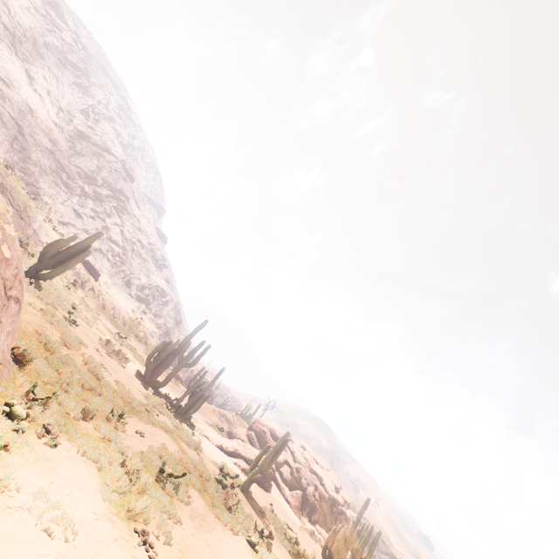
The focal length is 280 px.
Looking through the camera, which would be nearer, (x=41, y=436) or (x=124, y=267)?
(x=41, y=436)

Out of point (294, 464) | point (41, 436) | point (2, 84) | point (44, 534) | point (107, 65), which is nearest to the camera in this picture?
point (44, 534)

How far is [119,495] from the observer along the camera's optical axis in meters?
5.39

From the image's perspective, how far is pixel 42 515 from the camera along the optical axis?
11.8 ft

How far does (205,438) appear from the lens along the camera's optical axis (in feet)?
60.0

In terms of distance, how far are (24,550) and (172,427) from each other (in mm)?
11084

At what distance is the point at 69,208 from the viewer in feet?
129

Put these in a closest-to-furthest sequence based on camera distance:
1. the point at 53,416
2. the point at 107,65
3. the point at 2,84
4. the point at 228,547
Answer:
1. the point at 53,416
2. the point at 228,547
3. the point at 2,84
4. the point at 107,65

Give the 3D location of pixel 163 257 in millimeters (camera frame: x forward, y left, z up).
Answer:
(60781, 25167, 4844)

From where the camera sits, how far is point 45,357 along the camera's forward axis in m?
8.02

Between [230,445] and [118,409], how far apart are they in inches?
517

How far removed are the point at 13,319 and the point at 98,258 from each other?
133 ft

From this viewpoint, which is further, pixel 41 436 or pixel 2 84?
pixel 2 84

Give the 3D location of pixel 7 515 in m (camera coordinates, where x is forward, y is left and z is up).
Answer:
(3.31, 3.22, -2.80)

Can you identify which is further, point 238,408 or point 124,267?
point 238,408

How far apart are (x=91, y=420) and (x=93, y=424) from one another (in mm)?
189

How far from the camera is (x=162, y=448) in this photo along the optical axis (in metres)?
9.70

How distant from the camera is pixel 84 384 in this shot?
28.3 feet

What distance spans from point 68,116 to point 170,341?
59.1 metres

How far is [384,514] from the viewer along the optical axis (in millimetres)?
68625

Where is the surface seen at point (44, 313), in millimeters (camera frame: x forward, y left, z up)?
(10141, 8509, -1220)

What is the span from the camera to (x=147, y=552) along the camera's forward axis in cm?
470

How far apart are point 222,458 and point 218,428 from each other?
9.14 m
